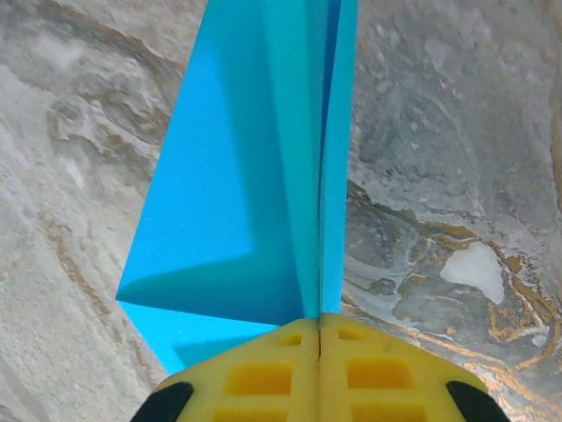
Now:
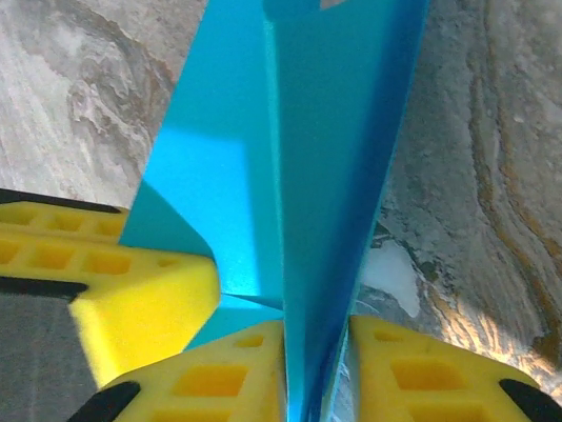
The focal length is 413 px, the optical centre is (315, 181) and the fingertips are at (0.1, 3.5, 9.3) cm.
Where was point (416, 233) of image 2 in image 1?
[501, 234]
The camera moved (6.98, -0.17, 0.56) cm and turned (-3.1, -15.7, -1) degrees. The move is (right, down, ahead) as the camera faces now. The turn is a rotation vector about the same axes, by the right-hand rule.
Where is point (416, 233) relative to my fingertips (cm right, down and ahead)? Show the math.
Same point in image 1: (501, 234)
Lens distortion: small
With the camera's turn undone = (501, 234) rotated by (3.1, 15.7, 1) degrees = (658, 224)
Disparity in x = 658 − 416 = 242 px
Pixels from centre = 658 − 315 = 343 px
Depth = (focal length × move right − pixels from centre × move ahead) ÷ disparity = (413 × 6.98 − 343 × 0.56) ÷ 242 = (2882.74 − 192.08) ÷ 242 = 2690.66 ÷ 242 = 11.1 cm
Right of the camera = (x − centre x) × depth ÷ focal length = (416 − 315) × 11.1 ÷ 413 = 2.7 cm
Down from the camera = (y − centre y) × depth ÷ focal length = (233 − 181) × 11.1 ÷ 413 = 1.4 cm
Offset = (right, down, depth) − fingertips = (2.7, 1.4, 11.1) − (0.1, 3.5, 9.3) = (2.6, -2.1, 1.8) cm
Would the fingertips close on that exact spot? no
